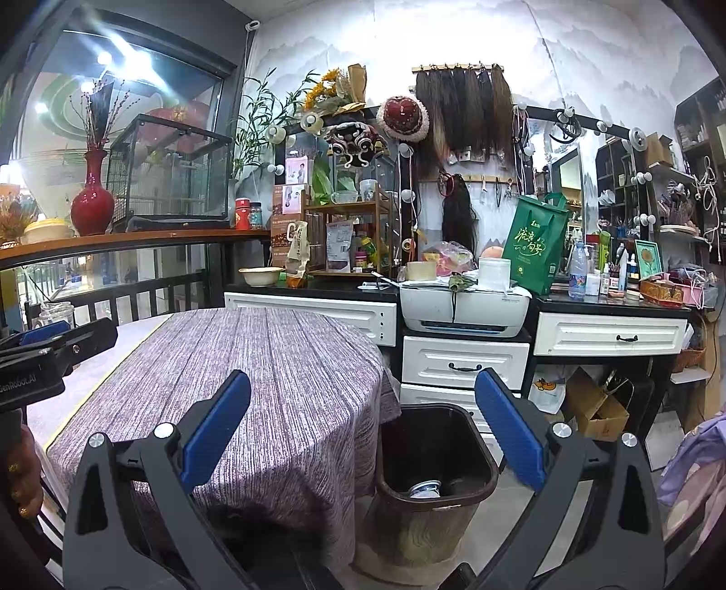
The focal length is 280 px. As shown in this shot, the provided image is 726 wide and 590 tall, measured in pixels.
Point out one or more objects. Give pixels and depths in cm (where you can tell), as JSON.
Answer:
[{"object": "dark brown waste bin", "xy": [433, 458], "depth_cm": 60.3}, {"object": "cardboard box", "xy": [596, 408]}, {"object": "printer", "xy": [465, 308], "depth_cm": 79.0}, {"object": "metal can", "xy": [426, 489], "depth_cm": 56.4}]

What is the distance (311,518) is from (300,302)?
0.822 m

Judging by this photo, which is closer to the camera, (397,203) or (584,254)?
(584,254)

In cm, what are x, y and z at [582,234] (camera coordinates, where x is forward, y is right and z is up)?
(105.6, 108.4, 29.5)

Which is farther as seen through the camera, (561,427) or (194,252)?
(194,252)

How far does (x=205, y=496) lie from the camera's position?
0.559 ft

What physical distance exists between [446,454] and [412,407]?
0.163 m

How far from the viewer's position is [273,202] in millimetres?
1308

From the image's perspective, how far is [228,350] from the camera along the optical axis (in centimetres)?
50.2

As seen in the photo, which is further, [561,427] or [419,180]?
[419,180]

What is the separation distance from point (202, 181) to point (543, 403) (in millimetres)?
2062

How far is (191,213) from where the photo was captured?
1208 millimetres

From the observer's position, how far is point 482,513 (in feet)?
2.280

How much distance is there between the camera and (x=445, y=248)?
1.000 meters

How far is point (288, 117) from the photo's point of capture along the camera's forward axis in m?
1.298

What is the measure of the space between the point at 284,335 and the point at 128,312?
1.262 meters

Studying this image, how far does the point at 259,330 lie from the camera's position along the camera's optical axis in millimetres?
635

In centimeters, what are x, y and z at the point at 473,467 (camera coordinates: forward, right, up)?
(44.3, 21.5, -34.1)
